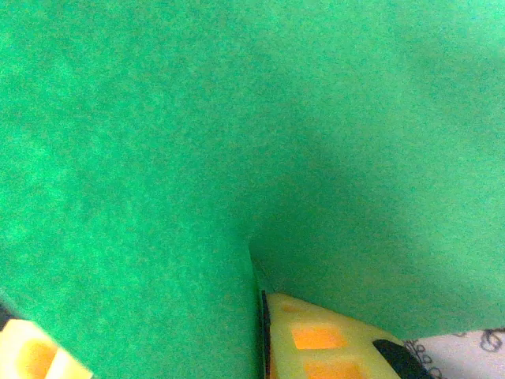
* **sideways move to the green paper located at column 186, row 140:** 1.3 cm to the left
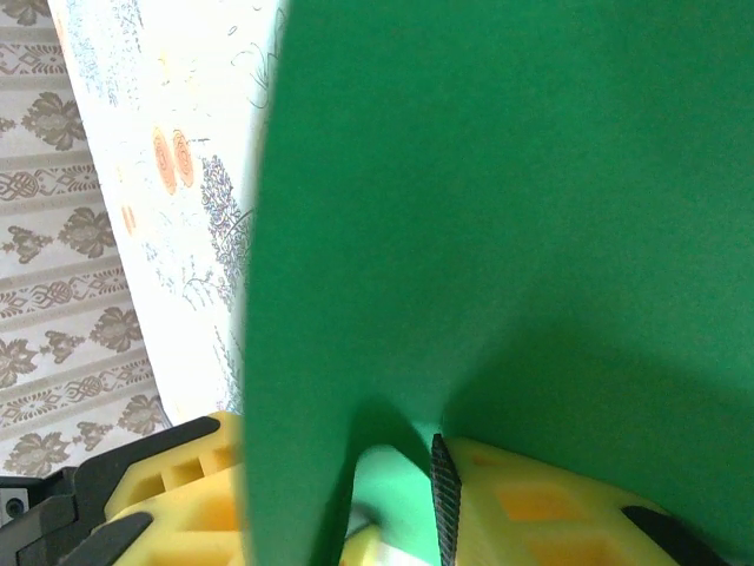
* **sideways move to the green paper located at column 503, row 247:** 1.8 cm to the right
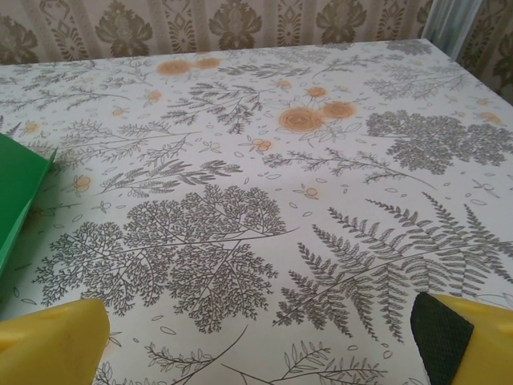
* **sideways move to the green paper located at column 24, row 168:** 16.6 cm to the left
